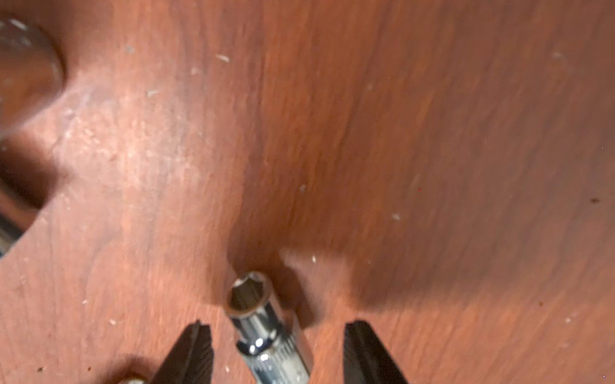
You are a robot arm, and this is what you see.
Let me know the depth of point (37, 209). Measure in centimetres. About 8.8 cm
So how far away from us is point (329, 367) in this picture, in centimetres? About 12.4 cm
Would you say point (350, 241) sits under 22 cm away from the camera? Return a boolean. True
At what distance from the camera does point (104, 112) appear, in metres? About 0.075 m
